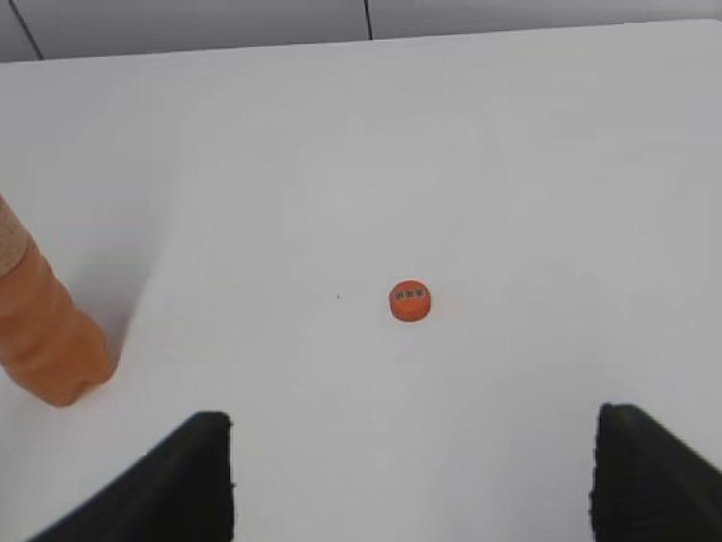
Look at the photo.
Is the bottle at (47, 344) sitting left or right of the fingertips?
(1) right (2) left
2
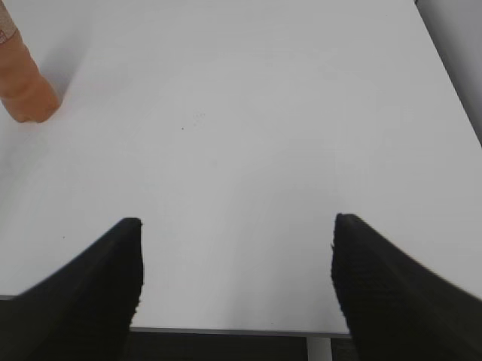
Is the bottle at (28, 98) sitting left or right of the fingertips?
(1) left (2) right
1
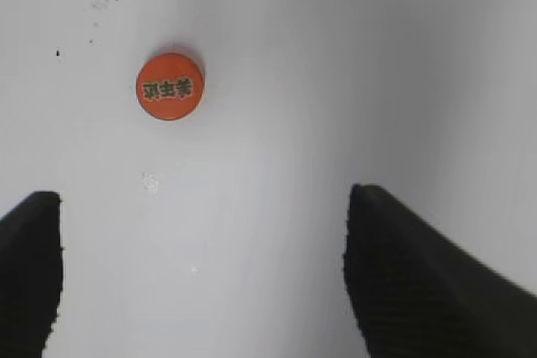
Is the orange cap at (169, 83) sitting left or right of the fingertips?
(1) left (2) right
1
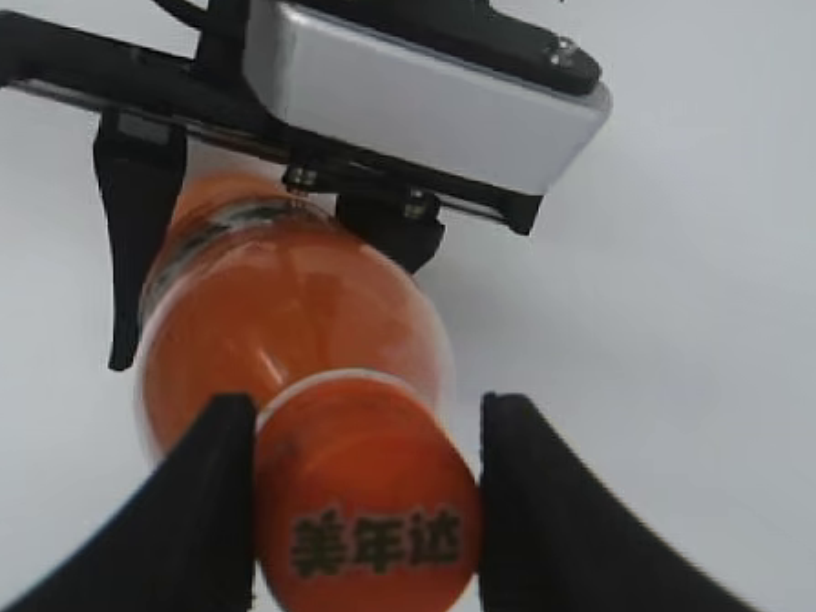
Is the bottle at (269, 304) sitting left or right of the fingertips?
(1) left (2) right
1
